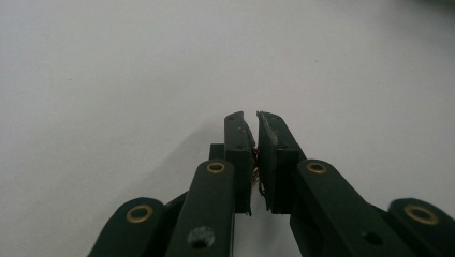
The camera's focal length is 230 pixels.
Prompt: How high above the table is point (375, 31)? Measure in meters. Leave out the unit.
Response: 0.000

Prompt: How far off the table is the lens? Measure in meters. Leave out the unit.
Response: 0.101

